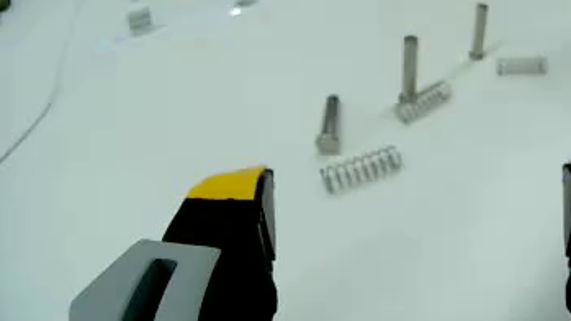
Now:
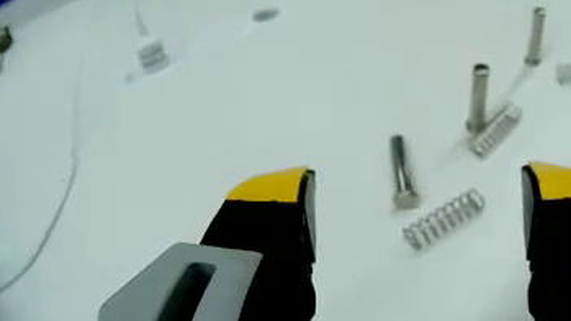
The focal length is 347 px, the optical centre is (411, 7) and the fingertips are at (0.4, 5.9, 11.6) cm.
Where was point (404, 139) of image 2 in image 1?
[339, 99]
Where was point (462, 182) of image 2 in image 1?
[383, 140]
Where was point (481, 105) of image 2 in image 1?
[413, 80]
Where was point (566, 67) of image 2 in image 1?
[507, 62]
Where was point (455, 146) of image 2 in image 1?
[384, 111]
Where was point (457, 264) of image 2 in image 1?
[370, 209]
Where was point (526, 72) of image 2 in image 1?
[468, 64]
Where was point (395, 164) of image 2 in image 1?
[326, 118]
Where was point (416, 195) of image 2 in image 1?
[338, 142]
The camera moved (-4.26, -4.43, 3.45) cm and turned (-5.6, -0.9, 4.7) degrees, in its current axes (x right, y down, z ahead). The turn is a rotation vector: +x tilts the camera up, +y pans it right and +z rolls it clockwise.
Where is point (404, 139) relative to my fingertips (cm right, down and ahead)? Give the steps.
Match in image 1: (339, 99)
Lens distortion: small
Corrected for the turn = (339, 99) rotated by (5.6, 0.9, -4.7) degrees = (352, 69)
Shift in y = 69 − 139 = -70 px
Pixels from centre = 69 − 7 = 62 px
Depth = (focal length × move down − pixels from centre × move ahead) / shift = (347 × (-4.43) − 62 × 3.45) / (-70) = (-1537.21 − 213.9) / (-70) = -1751.11 / (-70) = 25.0 cm
Right of the camera ≈ -0.6 cm
Down from the camera ≈ 10.0 cm
Offset = (right, down, depth) − fingertips = (-0.6, 10.0, 25.0) − (0.4, 5.9, 11.6) = (-1.0, 4.1, 13.4) cm
Between the fingers? no
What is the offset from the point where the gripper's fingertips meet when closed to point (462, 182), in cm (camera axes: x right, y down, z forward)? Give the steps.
Match in image 1: (383, 140)
Lens distortion: too large to triangulate
Depth by eye ≈ 21.1 cm
Right of the camera ≈ 3.4 cm
Down from the camera ≈ 11.8 cm
Offset = (right, down, depth) − fingertips = (3.4, 11.8, 21.1) − (0.4, 5.9, 11.6) = (3.0, 5.9, 9.5) cm
Between the fingers? no
